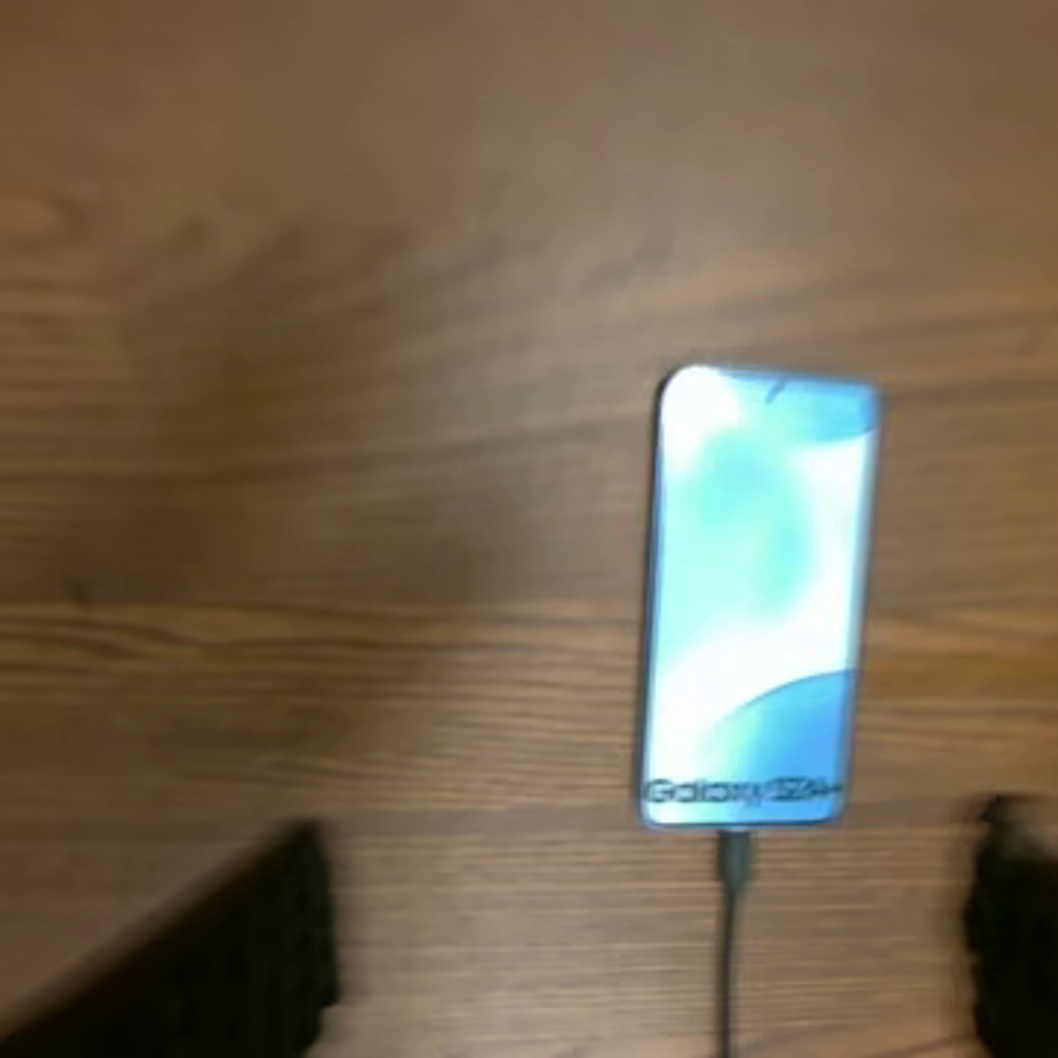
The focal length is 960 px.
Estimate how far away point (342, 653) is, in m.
0.315
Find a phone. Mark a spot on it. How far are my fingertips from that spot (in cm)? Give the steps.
Where the fingertips would meet: at (613, 869), depth: about 9.5 cm
Phone: at (768, 436), depth: about 32.4 cm
Ahead = object depth - fingertip depth = 32.4 - 9.5 = 22.9 cm
Right of the fingertips: about 5.0 cm
Down from the fingertips: about -6.6 cm
Distance = sqrt(ahead^2 + right^2 + down^2) = sqrt(22.9^2 + 5.0^2 + (-6.6)^2) = 24.4 cm
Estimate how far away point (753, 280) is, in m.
0.325
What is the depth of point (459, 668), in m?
0.323
